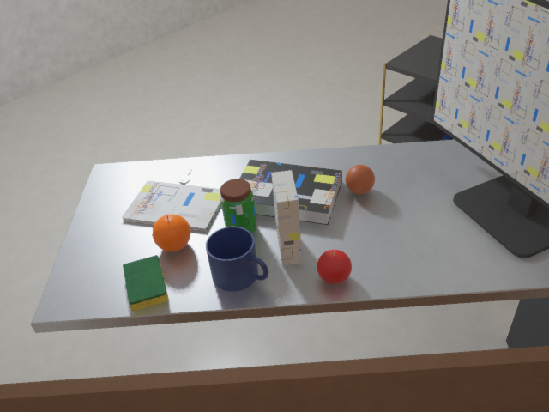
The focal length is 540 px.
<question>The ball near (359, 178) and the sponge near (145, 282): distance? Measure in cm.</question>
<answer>50.0</answer>
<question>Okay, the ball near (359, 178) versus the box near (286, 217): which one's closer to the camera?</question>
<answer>box</answer>
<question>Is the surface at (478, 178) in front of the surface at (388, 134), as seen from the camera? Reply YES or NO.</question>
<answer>YES.</answer>
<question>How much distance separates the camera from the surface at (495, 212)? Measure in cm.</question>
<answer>113.0</answer>
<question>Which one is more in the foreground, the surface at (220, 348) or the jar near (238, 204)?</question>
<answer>jar near (238, 204)</answer>
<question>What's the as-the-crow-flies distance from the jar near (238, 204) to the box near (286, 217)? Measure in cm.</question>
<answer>13.0</answer>
